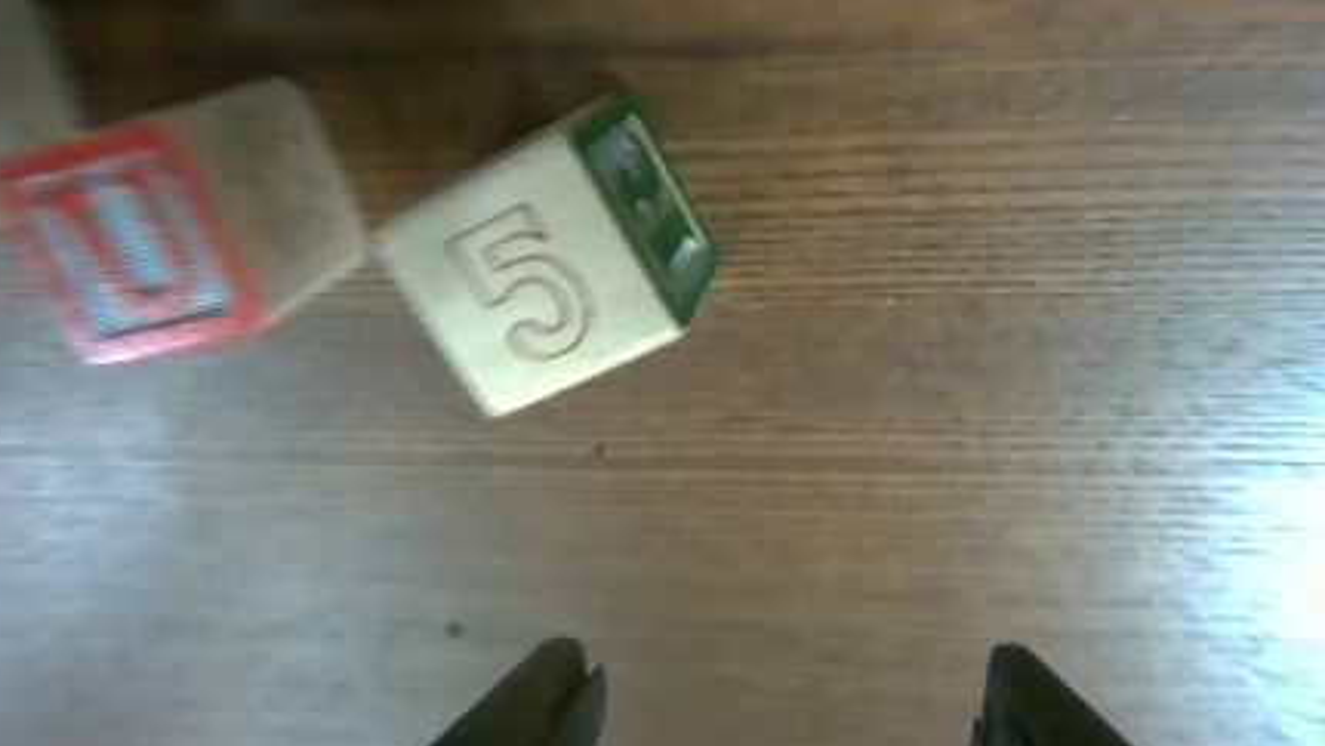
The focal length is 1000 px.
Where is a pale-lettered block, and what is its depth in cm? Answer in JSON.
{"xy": [183, 217], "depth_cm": 13.4}
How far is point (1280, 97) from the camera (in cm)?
14.3
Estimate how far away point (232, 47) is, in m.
0.159
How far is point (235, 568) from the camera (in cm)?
19.9
